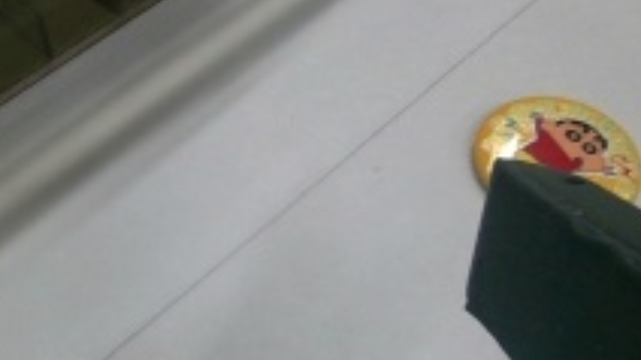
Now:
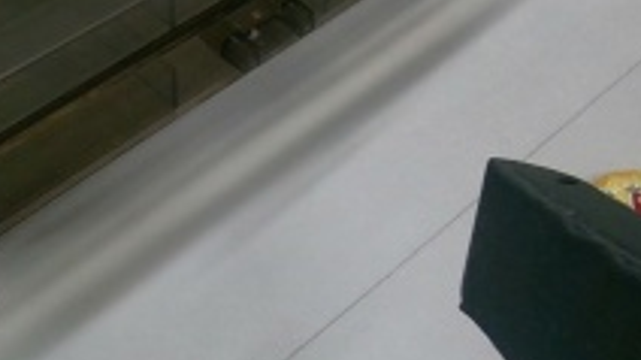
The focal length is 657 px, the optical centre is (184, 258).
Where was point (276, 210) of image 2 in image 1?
[156, 158]
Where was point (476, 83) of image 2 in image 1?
[376, 16]
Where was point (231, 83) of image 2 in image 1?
[111, 31]
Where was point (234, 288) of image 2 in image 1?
[107, 243]
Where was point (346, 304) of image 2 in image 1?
[227, 252]
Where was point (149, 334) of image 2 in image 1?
[14, 295]
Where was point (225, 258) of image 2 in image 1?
[99, 212]
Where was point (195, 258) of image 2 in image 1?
[67, 213]
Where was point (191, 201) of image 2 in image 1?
[66, 154]
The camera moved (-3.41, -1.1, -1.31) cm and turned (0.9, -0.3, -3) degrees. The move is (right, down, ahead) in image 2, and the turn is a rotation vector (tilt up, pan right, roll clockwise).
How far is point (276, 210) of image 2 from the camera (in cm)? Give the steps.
Same point in image 1: (156, 158)
Lens distortion: small
With the camera's turn undone = (156, 158) rotated by (-0.9, 0.3, 3) degrees = (164, 167)
Parallax in x = 164 - 276 = -112 px
Pixels from centre = 164 - 184 = -20 px
Depth = (focal length * move right - pixels from centre * move ahead) / parallax = (657 * (-3.41) - (-20) * (-1.31)) / (-112) = (-2240.37 - 26.2) / (-112) = -2266.57 / (-112) = 20.2 cm
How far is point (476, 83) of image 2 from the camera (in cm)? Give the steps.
Same point in image 1: (376, 16)
Lens distortion: small
With the camera's turn undone = (376, 16) rotated by (-0.9, 0.3, 3) degrees = (391, 38)
Parallax in x = 391 - 476 = -85 px
Pixels from centre = 391 - 184 = 207 px
Depth = (focal length * move right - pixels from centre * move ahead) / parallax = (657 * (-3.41) - 207 * (-1.31)) / (-85) = (-2240.37 - (-271.17)) / (-85) = -1969.2 / (-85) = 23.2 cm
